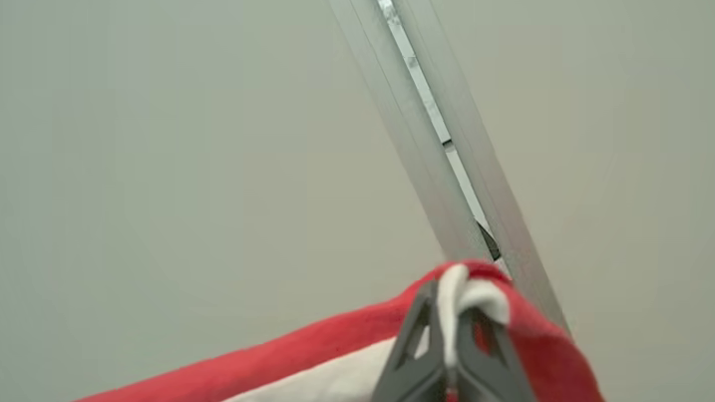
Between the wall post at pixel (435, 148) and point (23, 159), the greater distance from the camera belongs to point (23, 159).
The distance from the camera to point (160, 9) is 45.8 centimetres.
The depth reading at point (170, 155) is 45.7 centimetres.
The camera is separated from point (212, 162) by 44.2 centimetres.
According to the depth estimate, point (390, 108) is 38.4 centimetres from the camera.
